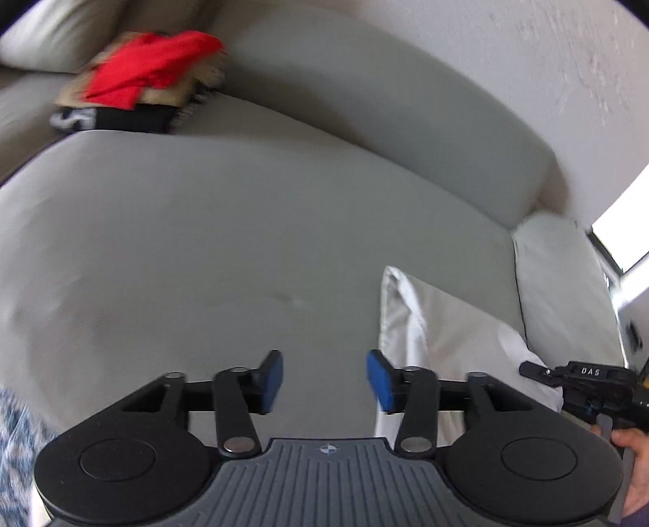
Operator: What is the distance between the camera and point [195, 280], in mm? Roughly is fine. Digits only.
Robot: 228
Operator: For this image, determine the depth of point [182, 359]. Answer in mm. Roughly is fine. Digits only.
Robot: 183
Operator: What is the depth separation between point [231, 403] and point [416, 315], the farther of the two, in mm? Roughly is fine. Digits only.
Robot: 218
